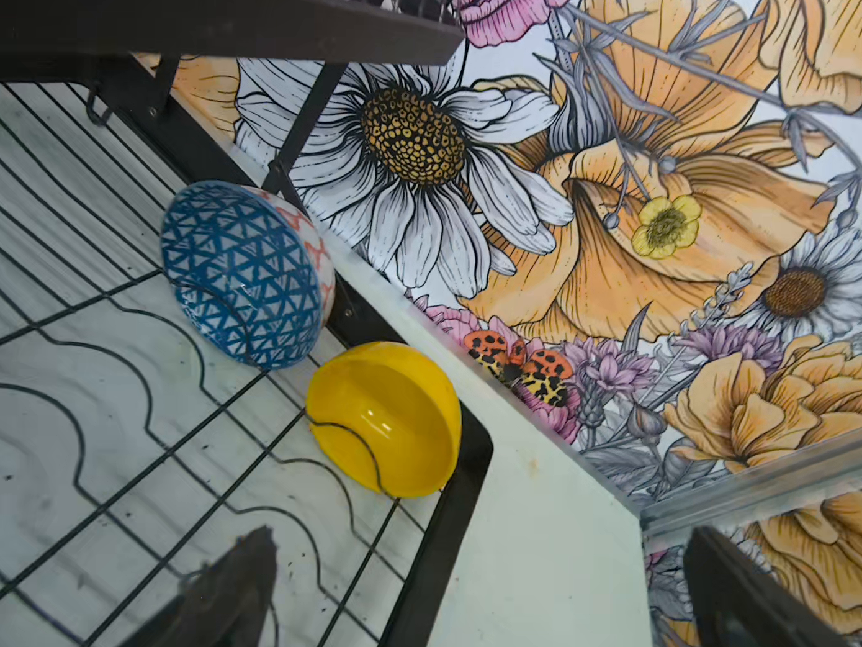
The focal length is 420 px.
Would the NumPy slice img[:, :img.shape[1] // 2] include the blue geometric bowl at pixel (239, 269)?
yes
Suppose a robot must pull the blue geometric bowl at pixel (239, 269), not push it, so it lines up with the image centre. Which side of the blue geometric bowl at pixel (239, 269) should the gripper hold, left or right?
right
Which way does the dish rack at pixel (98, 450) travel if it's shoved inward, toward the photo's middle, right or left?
right
